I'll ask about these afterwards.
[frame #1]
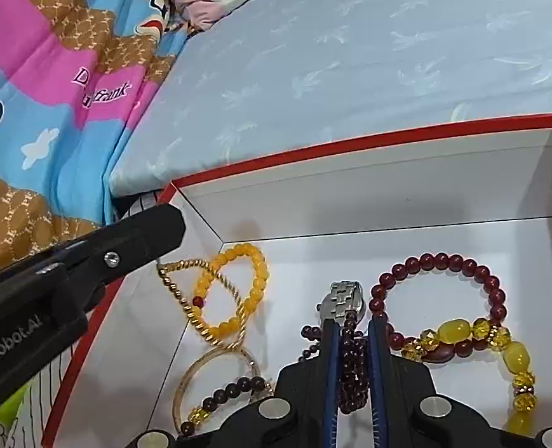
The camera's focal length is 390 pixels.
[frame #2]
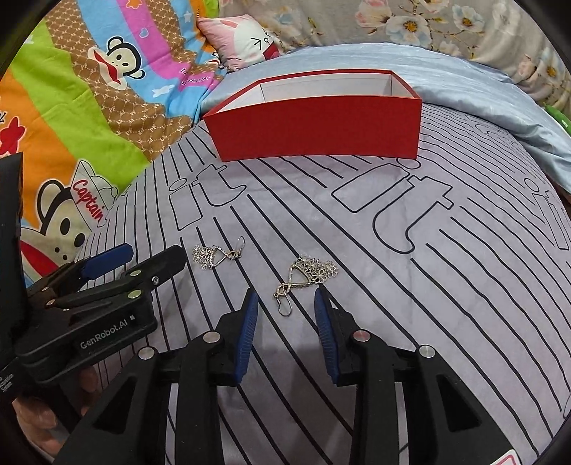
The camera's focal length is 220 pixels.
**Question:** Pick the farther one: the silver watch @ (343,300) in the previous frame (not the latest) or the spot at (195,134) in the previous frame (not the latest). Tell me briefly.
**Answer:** It's the spot at (195,134) in the previous frame (not the latest).

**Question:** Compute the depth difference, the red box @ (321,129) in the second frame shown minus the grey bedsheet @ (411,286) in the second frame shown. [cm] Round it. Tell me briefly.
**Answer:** Approximately 8 cm.

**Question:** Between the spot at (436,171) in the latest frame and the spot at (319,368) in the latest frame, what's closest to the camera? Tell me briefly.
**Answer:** The spot at (319,368) in the latest frame, I think.

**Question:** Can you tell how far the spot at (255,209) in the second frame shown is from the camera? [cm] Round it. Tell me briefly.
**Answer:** 19 cm.

